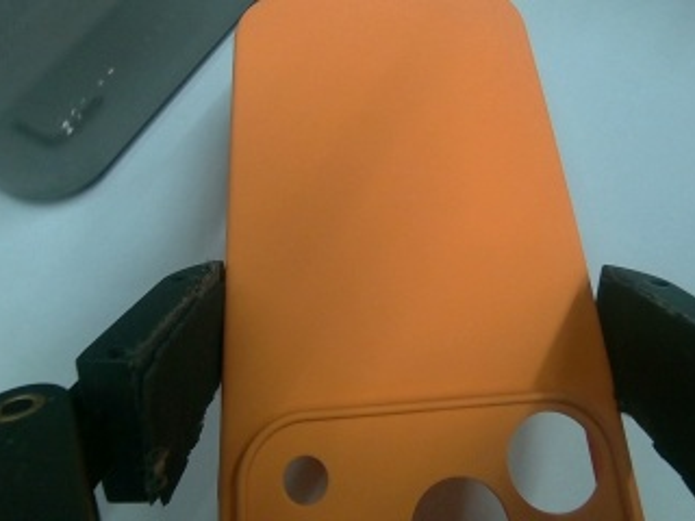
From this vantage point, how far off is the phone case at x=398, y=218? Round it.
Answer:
9 centimetres
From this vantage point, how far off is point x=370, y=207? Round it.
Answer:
9 centimetres
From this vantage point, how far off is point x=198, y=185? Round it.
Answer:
15 centimetres
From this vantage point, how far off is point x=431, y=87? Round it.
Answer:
10 centimetres
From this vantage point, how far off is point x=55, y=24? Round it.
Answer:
17 centimetres
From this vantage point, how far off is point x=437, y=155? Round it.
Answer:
9 centimetres
